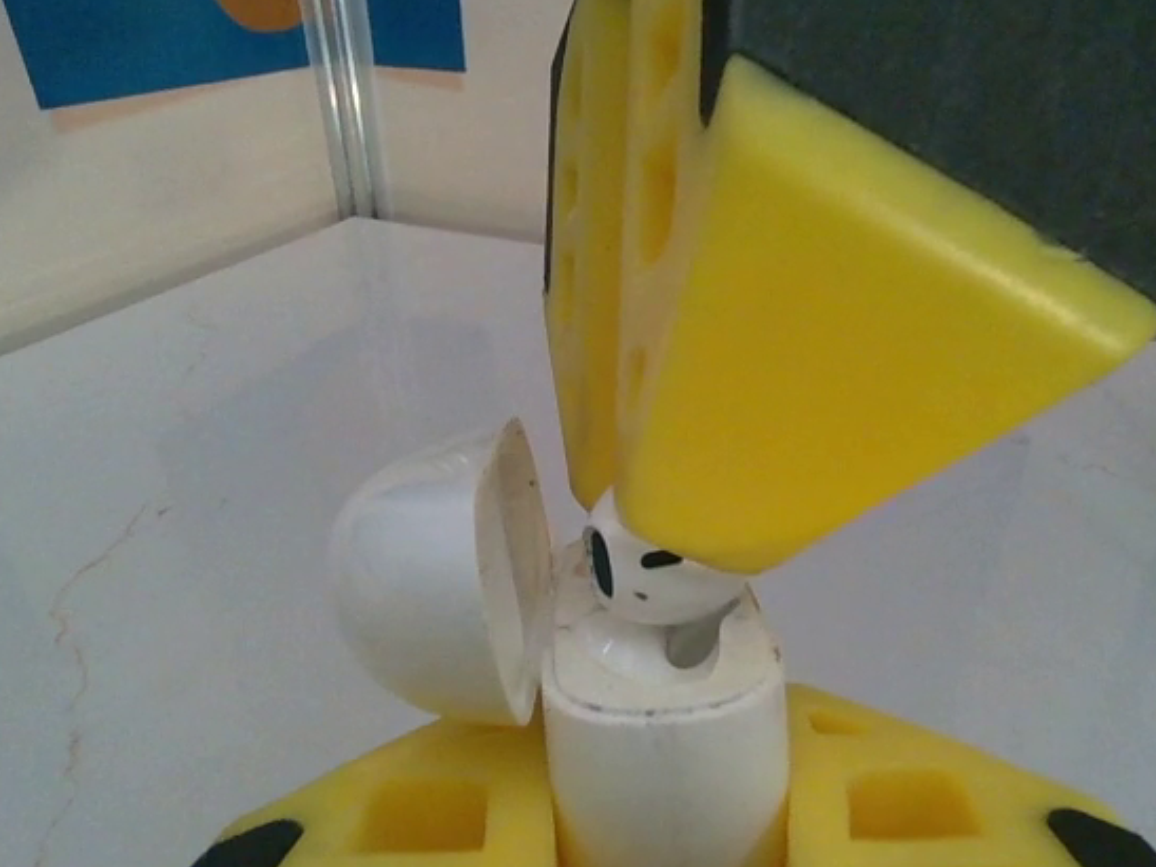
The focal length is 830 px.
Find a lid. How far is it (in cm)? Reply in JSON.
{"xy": [441, 553], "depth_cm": 6.2}
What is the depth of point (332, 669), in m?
0.298
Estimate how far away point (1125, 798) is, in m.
0.259
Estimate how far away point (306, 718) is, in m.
0.279
